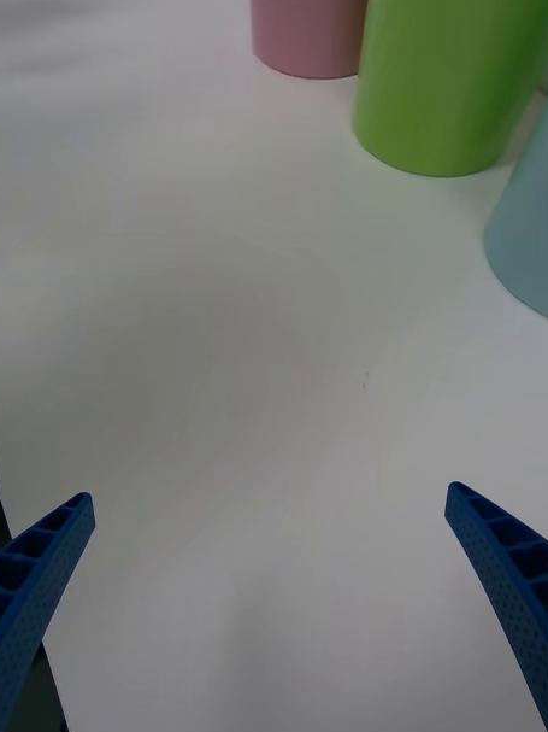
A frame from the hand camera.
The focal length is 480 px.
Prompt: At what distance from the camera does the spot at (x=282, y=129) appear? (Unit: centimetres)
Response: 45.8

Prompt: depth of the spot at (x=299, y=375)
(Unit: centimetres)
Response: 32.4

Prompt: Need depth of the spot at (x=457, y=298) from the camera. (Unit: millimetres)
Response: 358

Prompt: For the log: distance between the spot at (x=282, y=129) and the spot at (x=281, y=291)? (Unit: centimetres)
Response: 19.8

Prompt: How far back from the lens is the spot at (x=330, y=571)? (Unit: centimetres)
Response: 26.3

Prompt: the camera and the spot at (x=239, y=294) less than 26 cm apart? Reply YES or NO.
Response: NO

